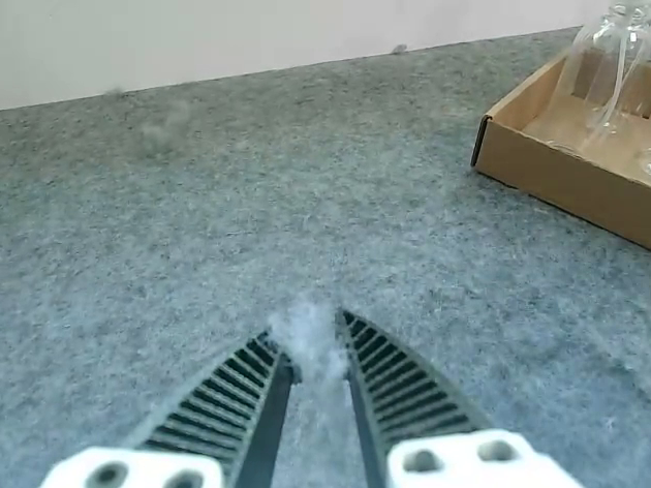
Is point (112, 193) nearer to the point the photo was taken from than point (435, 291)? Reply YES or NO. NO.
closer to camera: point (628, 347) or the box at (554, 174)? Point (628, 347).
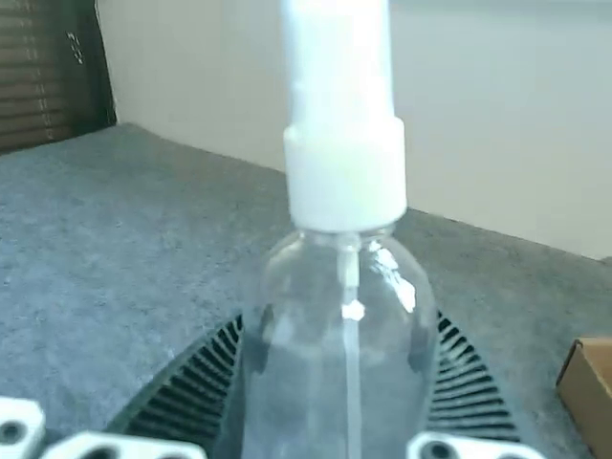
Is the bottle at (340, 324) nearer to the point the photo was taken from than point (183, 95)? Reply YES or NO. YES.
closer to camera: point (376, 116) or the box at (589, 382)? Point (376, 116).
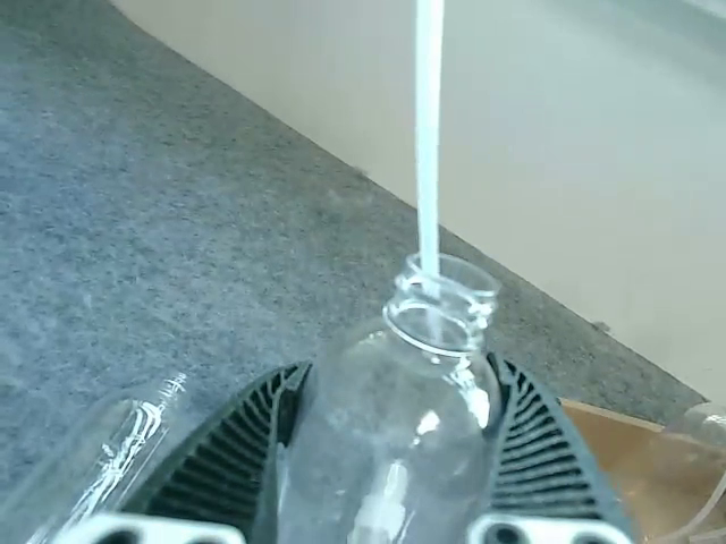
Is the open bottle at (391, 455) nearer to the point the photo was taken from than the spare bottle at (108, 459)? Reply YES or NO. YES.
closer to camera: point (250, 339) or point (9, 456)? Point (9, 456).
